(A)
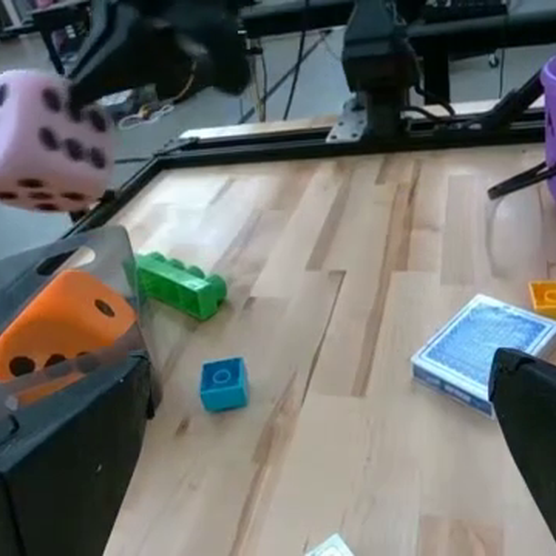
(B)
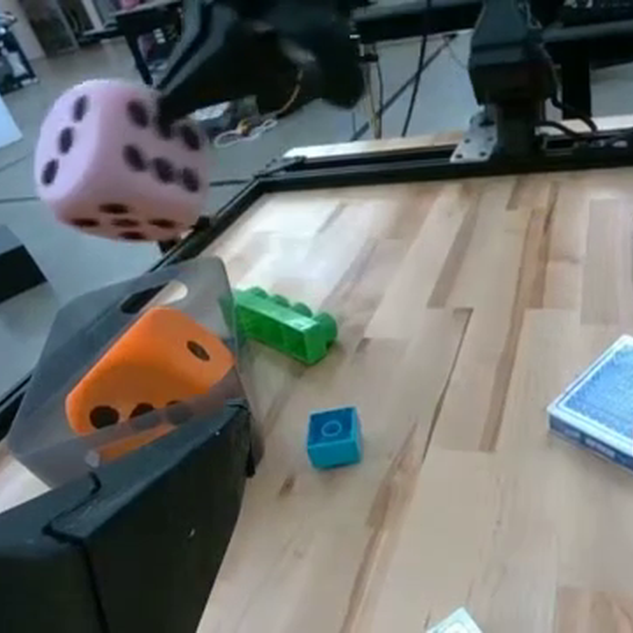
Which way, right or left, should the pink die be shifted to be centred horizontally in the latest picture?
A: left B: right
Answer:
B
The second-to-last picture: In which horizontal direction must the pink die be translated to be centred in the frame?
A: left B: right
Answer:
B
